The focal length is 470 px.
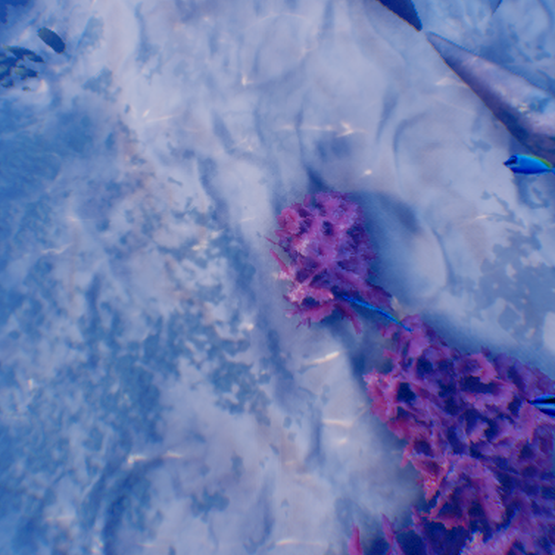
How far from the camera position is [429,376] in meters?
5.38

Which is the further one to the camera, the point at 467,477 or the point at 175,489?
the point at 175,489

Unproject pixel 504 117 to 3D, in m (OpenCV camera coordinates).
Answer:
(3.00, -2.14, 6.03)

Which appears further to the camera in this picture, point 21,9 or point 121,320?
point 21,9

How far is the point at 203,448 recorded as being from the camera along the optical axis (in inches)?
227

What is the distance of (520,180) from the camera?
6.08 m

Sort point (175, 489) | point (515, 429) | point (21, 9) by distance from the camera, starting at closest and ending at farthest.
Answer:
point (515, 429)
point (175, 489)
point (21, 9)

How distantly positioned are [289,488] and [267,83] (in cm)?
497

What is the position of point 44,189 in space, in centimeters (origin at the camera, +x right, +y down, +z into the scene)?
(-329, -127, 648)

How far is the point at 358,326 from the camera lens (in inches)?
217

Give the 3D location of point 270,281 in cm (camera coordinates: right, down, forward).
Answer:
(-10, 2, 588)

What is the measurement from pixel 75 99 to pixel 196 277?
3.50 metres

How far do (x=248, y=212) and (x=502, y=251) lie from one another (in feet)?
10.5

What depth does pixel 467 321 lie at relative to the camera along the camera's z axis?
5.75m

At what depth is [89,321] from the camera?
19.8 ft

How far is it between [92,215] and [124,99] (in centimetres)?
183

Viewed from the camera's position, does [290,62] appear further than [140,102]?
No

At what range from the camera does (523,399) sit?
5.25 meters

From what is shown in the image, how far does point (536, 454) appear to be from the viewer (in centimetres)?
521

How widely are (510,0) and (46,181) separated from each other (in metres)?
7.15

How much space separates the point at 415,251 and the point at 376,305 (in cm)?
93

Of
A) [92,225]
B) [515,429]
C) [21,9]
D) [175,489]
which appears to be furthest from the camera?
[21,9]

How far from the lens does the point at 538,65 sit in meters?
6.30
